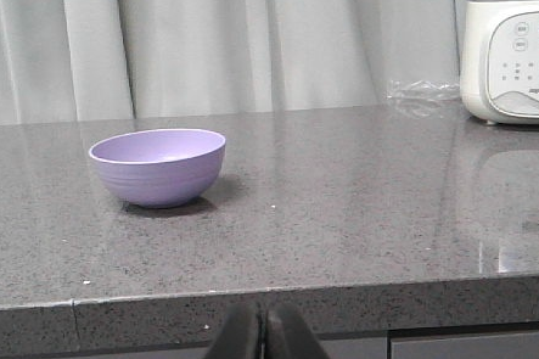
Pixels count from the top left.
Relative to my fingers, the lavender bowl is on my left.
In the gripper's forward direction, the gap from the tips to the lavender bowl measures forty-one centimetres.
